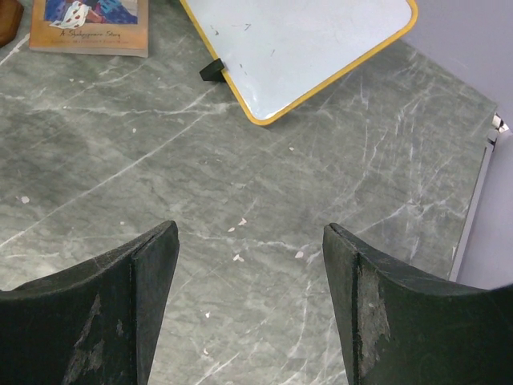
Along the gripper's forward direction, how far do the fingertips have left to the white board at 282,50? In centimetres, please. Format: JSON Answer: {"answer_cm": 27.1}
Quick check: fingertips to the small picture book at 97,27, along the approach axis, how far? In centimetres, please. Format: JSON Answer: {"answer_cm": 30.7}
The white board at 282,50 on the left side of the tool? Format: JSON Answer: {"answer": false}
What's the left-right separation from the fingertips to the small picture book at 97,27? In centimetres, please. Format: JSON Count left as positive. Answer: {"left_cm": 19.7}
